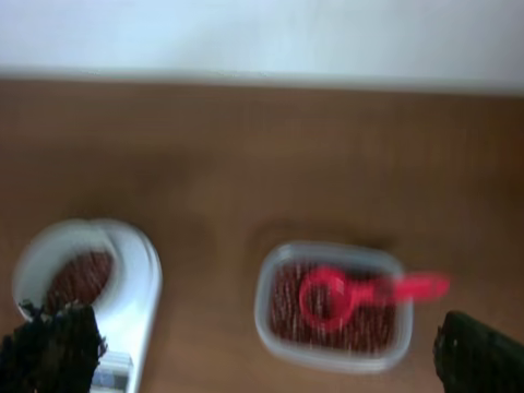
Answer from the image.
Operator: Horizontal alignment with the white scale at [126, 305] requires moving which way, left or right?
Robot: Left.
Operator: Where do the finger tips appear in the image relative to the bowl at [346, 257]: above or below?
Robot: Below.
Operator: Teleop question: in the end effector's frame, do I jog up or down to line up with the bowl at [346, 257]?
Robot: Down.
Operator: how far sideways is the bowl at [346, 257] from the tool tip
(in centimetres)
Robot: Right: 8.1 cm.
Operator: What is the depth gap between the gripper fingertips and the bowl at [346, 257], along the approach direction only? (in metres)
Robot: Approx. 0.260 m.
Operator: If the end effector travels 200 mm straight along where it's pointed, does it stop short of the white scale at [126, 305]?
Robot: Yes.
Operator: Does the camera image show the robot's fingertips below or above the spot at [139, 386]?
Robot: Above.
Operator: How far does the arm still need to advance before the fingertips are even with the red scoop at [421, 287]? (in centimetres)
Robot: Approx. 21.3 cm.
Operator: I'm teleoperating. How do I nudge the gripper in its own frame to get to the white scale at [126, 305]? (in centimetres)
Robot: Left: 17.7 cm, down: 22.4 cm, forward: 25.8 cm.
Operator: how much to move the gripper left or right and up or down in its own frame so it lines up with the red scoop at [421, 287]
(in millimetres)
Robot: Right: 149 mm, down: 159 mm.
